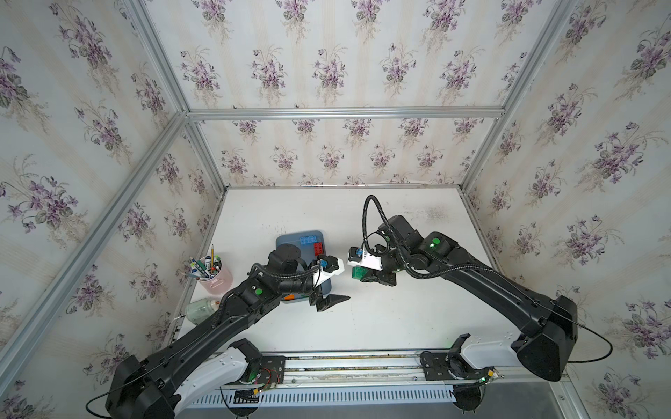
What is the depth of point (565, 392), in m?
0.720
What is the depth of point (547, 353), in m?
0.409
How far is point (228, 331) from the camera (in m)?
0.489
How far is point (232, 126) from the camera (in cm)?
103.5
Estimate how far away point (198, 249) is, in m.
1.068
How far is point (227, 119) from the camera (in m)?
1.014
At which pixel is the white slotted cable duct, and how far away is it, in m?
(238, 397), 0.728 m
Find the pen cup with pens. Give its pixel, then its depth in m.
(213, 275), 0.821 m
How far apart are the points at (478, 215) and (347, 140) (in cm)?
70.0
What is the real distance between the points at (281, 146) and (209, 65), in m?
0.382
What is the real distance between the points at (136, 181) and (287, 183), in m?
0.629
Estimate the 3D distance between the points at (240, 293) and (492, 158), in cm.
109.7
